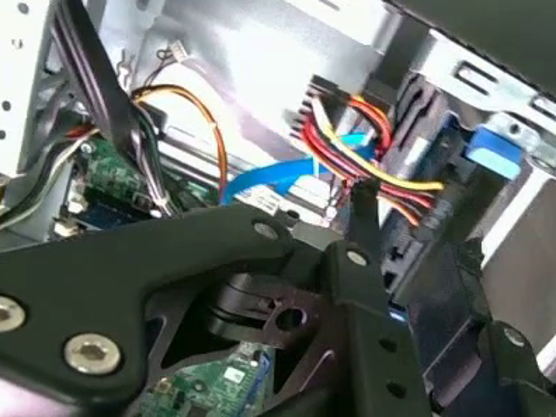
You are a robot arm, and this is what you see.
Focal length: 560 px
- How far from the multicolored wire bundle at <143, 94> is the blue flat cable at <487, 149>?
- 21.2 centimetres or so.
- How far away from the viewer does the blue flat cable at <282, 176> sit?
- Looks like 22.8 centimetres.
